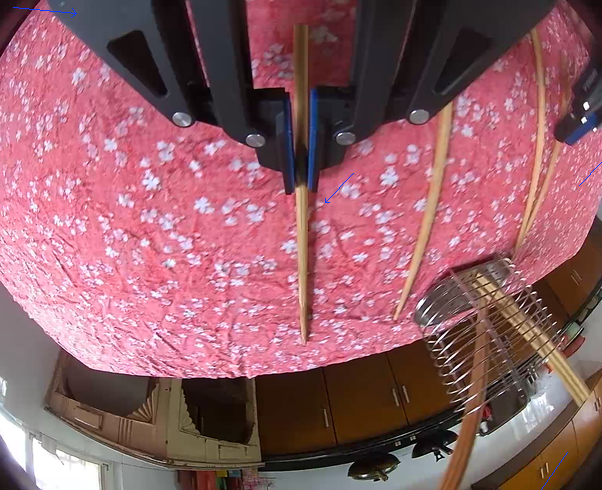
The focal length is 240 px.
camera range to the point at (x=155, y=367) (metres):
0.269
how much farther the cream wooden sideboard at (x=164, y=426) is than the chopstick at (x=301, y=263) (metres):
0.226
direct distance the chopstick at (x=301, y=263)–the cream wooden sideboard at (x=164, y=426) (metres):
0.592
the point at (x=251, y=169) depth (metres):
0.116
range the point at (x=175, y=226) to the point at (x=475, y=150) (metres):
0.200
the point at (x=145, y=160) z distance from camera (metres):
0.102
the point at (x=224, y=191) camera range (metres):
0.122
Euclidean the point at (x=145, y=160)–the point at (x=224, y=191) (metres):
0.050
